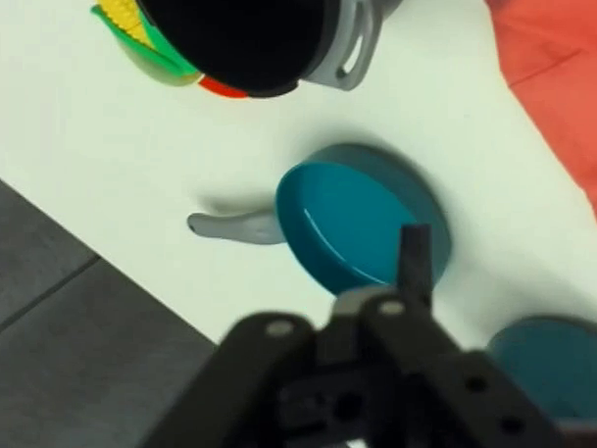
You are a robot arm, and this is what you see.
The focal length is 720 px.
Query: what depth is pixel [507, 379] at
I need it in mm.
Result: 96 millimeters
Query: Guess how far pixel [435, 372] is from the lens. I need it in mm.
Result: 98 millimeters
Query: Please tell me the depth of pixel [374, 279] as seen from the camera. I need it in mm.
Result: 481 millimeters
Query: Pixel [376, 366] and pixel [516, 39]: which one is nearer to the camera?
Result: pixel [376, 366]
Query: What is the distance between the camera and pixel [590, 239] (mm)?
Result: 368 millimeters
Query: Please report the distance between the lens and pixel [493, 323]. I need it in mm.
Result: 452 millimeters
Query: Kindly provide the distance between pixel [507, 379] and pixel [374, 279]. I need it in mm.
Result: 386 millimeters
